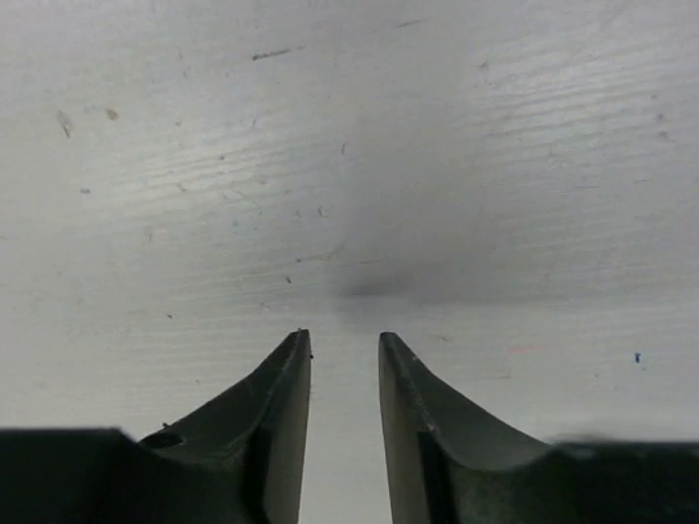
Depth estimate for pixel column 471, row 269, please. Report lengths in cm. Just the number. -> 15.7
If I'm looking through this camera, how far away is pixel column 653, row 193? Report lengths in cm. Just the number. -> 13.9
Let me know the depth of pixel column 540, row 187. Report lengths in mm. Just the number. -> 141
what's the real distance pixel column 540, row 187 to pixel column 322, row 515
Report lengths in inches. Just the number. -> 6.8
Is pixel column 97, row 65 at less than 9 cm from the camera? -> No
